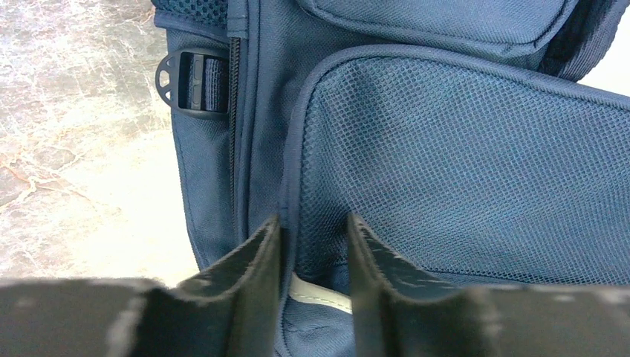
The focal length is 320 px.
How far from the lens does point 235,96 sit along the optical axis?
0.145m

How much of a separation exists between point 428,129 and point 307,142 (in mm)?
51

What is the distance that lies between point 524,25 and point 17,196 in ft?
0.929

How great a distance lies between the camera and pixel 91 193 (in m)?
0.204

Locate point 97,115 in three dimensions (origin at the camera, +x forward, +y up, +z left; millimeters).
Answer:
(193, 39, 135)

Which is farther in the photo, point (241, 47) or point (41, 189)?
point (41, 189)

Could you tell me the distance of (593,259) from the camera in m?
0.169

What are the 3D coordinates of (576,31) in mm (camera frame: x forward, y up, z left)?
(132, 61, -106)

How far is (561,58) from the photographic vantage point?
0.138 meters

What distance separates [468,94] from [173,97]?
5.22 inches

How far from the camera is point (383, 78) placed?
0.402 feet

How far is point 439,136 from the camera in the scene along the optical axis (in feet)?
0.442

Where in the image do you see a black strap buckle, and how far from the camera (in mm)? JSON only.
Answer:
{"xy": [189, 82], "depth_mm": 151}

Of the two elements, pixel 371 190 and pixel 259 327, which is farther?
pixel 371 190

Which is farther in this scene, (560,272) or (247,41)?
(560,272)

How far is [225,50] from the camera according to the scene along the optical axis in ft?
0.493

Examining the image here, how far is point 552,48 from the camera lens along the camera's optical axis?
0.138 m

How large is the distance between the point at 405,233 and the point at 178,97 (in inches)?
4.89

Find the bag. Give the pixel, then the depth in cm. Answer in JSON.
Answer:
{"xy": [460, 149], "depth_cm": 13.8}
